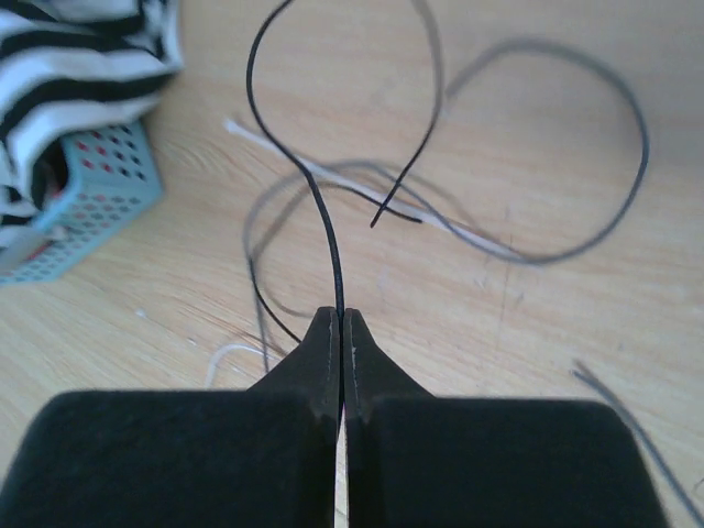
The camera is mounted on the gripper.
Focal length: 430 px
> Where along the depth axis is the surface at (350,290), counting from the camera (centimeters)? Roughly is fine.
29 centimeters
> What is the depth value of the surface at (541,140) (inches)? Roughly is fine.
9 inches
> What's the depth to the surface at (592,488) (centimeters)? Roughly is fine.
3 centimeters
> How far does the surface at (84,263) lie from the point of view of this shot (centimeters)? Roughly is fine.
43 centimeters
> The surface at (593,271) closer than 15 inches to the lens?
Yep
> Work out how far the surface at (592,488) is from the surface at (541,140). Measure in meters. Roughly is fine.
0.24 meters
